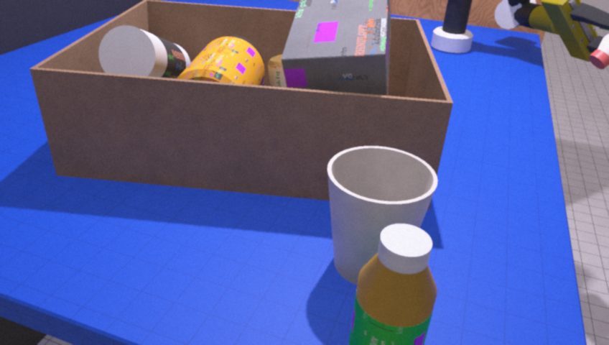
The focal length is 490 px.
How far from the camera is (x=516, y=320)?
39.0cm

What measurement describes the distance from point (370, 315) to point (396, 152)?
0.542 feet

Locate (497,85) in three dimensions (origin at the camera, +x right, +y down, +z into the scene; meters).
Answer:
(0.325, -0.146, 0.831)

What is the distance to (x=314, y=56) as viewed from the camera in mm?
460

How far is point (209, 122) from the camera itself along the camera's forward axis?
483 millimetres

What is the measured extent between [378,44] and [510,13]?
0.665m

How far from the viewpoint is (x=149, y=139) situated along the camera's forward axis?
1.639 ft

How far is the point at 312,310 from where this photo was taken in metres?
0.388

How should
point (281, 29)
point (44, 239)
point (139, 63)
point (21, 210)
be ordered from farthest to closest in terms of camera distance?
point (281, 29), point (139, 63), point (21, 210), point (44, 239)

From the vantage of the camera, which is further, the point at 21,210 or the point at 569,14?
the point at 569,14

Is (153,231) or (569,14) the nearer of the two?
(153,231)

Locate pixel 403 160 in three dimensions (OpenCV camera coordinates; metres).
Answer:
(0.084, -0.010, 0.419)

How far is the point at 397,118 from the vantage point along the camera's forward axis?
0.463 metres

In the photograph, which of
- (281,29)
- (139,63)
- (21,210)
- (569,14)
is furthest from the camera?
(569,14)

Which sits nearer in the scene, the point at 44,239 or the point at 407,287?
the point at 407,287

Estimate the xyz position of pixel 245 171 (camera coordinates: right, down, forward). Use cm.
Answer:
(-6.1, -0.1, 50.9)

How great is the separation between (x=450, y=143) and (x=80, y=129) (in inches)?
17.39

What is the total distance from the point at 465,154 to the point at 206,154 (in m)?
0.324

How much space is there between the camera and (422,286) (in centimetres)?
28.7

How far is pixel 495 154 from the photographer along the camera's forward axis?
62.2 cm

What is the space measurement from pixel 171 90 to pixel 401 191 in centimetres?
23.4

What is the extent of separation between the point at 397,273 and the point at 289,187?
0.244 m

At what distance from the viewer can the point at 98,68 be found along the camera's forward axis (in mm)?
596
